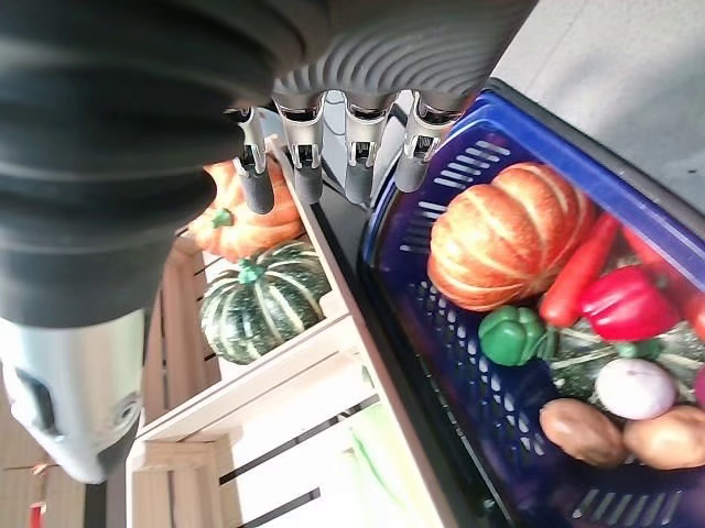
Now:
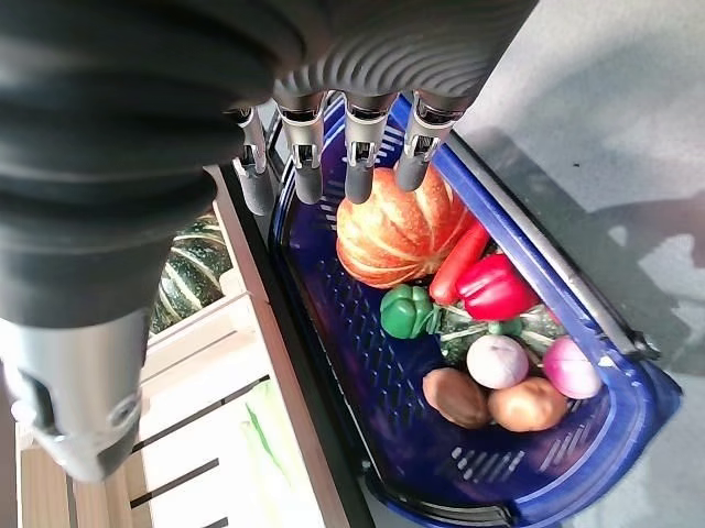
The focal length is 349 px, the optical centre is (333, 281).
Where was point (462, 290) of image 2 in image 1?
[586, 308]
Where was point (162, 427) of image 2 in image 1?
[256, 454]
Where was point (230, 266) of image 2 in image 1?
[329, 289]
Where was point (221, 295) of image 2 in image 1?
[323, 317]
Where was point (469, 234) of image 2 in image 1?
[586, 248]
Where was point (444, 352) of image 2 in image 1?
[559, 382]
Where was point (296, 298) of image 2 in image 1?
[393, 321]
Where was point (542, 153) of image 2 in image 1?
[650, 162]
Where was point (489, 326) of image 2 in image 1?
[619, 348]
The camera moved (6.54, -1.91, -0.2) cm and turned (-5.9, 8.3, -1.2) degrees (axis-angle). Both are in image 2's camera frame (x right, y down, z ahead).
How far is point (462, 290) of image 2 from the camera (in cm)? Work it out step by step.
Match in image 1: (586, 308)
Lens distortion: small
With the camera's turn undone = (586, 308) rotated by (5.9, -8.3, 1.2) degrees = (515, 276)
Parallax in x = 515 - 462 = 53 px
Pixels from centre = 515 - 333 = 182 px
Depth = (focal length * move right - pixels from centre * move ahead) / parallax = (349 * 6.54 - 182 * (-0.2)) / 53 = (2282.46 - (-36.4)) / 53 = 2318.86 / 53 = 43.8 cm
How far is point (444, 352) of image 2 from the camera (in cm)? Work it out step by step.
Match in image 1: (559, 382)
Lens distortion: small
With the camera's turn undone = (559, 382) rotated by (5.9, -8.3, 1.2) degrees = (487, 342)
Parallax in x = 487 - 444 = 43 px
Pixels from centre = 487 - 333 = 154 px
Depth = (focal length * move right - pixels from centre * move ahead) / parallax = (349 * 6.54 - 154 * (-0.2)) / 43 = (2282.46 - (-30.8)) / 43 = 2313.26 / 43 = 53.8 cm
